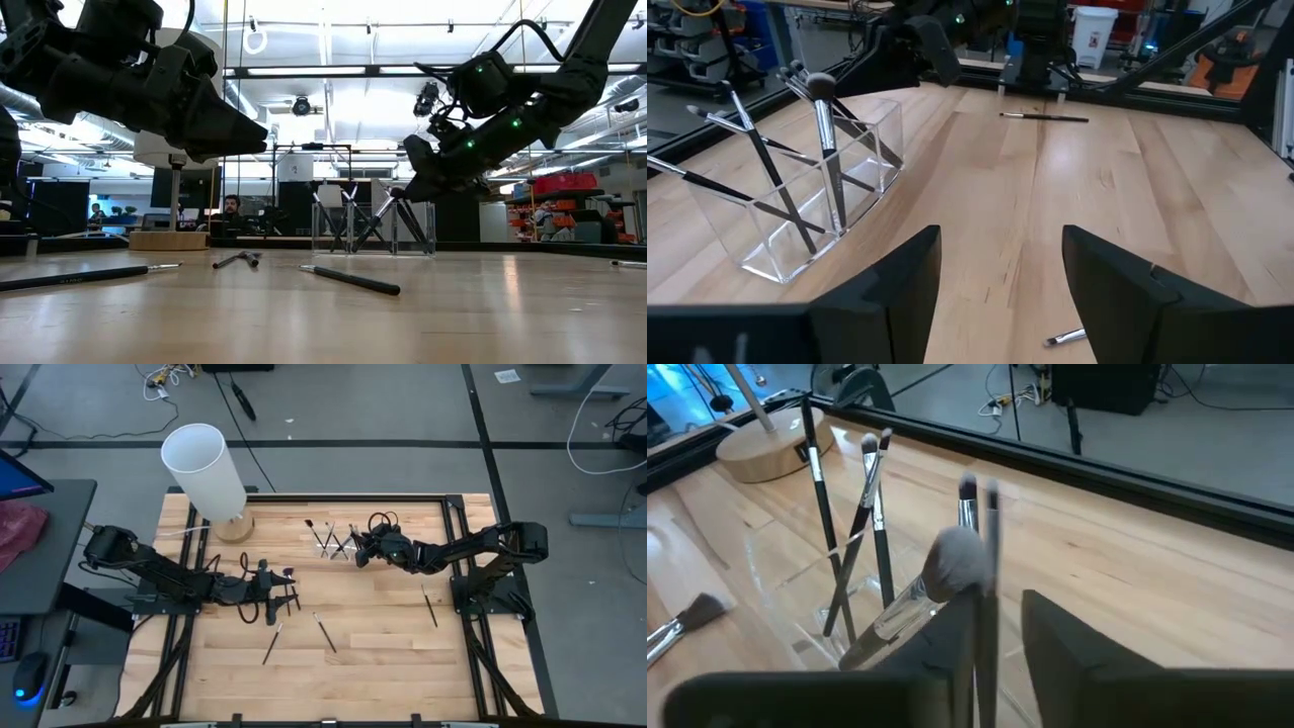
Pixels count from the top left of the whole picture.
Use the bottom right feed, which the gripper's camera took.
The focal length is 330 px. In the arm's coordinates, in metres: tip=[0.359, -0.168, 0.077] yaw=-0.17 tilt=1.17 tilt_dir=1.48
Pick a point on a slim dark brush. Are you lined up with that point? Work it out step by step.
Slim dark brush: at (990, 546)
Where the gripper would land if it went straight down: (999, 602)
Offset right in the image ≈ 0.000 m
Offset up in the image ≈ 0.012 m
Image right, in the arm's axes = (cos(yaw), sin(yaw)) = (cos(-0.17), sin(-0.17)) = (0.986, -0.169)
Image up, in the arm's axes = (-sin(yaw), cos(yaw)) = (0.169, 0.986)
Move = offset right × image right + offset up × image up = 0.000 × (0.986, -0.169) + 0.012 × (0.169, 0.986) = (0.002, 0.012) m
New position = tip + move = (0.359, -0.168) + (0.002, 0.012) = (0.361, -0.156) m
Length of the move = √(0.002² + 0.012²) = 0.012 m
Lined up (within 0.02 m)? 0.012 < 0.02, so yes
